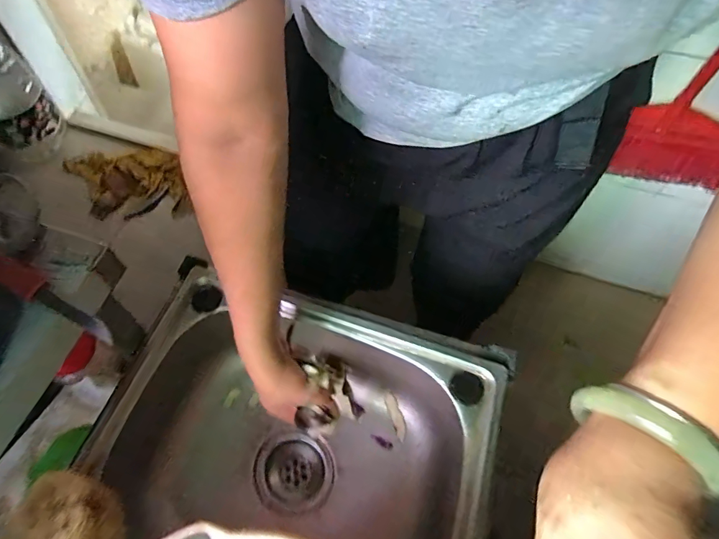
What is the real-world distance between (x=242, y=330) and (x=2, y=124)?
1.474 metres

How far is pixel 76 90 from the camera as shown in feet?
5.152

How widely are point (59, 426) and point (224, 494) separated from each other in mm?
246

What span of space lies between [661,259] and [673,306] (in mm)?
1026

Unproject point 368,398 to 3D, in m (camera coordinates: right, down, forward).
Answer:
(0.011, 0.191, 0.635)

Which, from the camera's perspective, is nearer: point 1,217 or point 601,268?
point 1,217

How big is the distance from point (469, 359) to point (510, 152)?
0.243 m

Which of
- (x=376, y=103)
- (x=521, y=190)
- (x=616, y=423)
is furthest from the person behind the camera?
(x=521, y=190)

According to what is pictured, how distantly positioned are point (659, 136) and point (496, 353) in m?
0.639

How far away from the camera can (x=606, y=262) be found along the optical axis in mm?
1170

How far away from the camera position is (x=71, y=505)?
0.365 m

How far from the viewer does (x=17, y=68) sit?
129.4 cm

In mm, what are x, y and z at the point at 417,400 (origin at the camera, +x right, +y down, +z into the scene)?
(81, 187, 623)

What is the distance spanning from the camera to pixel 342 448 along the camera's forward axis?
0.610 m

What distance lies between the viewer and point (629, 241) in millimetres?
1147

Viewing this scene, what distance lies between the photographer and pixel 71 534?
35.5cm

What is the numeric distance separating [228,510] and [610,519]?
55.4 cm

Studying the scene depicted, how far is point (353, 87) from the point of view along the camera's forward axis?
0.389 metres

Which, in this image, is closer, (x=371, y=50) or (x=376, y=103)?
(x=371, y=50)

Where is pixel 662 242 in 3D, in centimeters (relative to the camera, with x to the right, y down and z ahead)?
(72.7, -6.5, 111.9)

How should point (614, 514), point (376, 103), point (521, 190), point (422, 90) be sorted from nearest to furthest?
point (614, 514), point (422, 90), point (376, 103), point (521, 190)

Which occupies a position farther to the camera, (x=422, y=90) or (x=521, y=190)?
(x=521, y=190)

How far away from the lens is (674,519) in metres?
0.197
